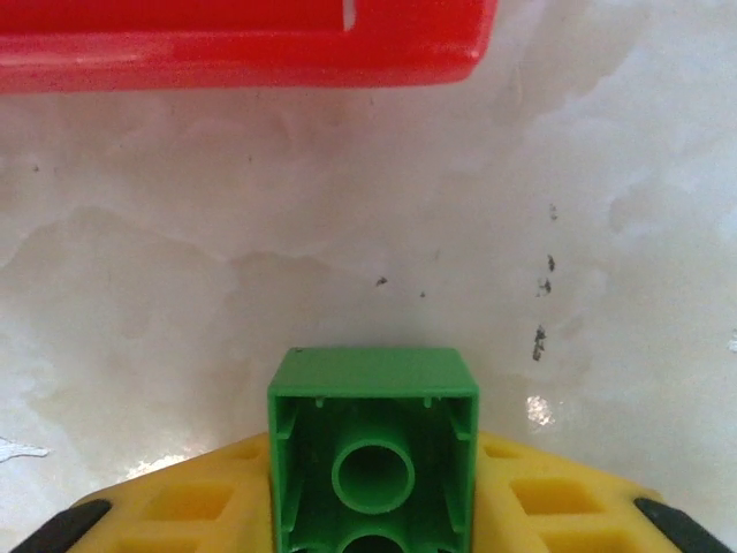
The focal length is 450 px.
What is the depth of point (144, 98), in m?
0.081
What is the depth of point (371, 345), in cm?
9.0
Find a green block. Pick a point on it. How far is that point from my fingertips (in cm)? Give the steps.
Where the fingertips would meet: pixel (371, 452), depth ≈ 9.3 cm
Green block: pixel (372, 426), depth ≈ 7.6 cm
Ahead = object depth - fingertip depth = 7.6 - 9.3 = -1.7 cm
Right of the fingertips ≈ 0.0 cm
Down from the fingertips ≈ -1.1 cm
Straight-line distance = √(ahead² + right² + down²) = √((-1.7)² + 0.0² + (-1.1)²) = 2.0 cm
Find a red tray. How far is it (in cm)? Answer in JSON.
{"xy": [60, 45], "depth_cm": 5.0}
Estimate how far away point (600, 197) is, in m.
0.084
